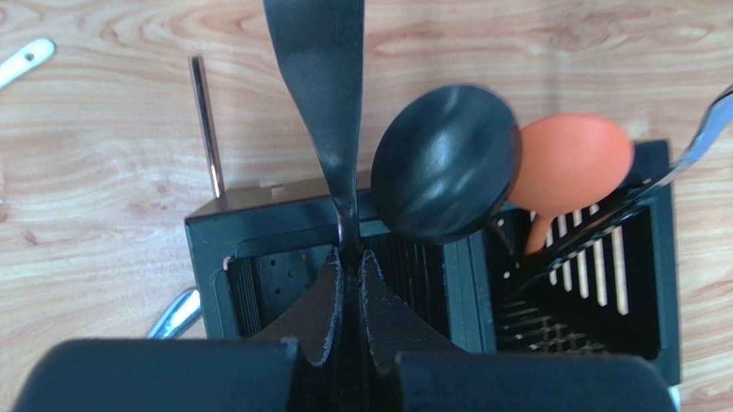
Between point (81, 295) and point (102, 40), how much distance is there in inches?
5.94

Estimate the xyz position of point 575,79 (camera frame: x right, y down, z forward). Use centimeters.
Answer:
(14.8, -9.0, 31.2)

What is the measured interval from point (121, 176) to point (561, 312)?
265mm

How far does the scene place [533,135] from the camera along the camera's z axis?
0.14 m

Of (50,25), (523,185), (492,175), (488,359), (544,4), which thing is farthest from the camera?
(544,4)

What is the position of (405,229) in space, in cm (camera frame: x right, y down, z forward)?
(1.1, 0.7, 12.8)

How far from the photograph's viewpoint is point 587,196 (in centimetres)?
14.6

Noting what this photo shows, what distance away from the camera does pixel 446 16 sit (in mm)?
288

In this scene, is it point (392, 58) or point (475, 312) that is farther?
point (392, 58)

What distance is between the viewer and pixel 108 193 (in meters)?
0.25

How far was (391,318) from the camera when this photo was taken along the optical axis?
8.9 centimetres

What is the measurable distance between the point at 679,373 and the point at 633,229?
0.217 feet

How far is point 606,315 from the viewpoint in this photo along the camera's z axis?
0.698 ft

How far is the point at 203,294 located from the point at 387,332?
85 millimetres

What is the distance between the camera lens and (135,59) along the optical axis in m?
0.25

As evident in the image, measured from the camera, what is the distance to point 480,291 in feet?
0.54

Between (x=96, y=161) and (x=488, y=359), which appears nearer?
(x=488, y=359)

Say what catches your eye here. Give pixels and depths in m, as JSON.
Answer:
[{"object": "black spoon", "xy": [443, 163], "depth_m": 0.116}, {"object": "orange spoon", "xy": [570, 163], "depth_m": 0.136}, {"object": "flat black plastic utensil handle", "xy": [316, 62], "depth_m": 0.117}, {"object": "dark stick", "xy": [205, 122], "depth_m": 0.260}]
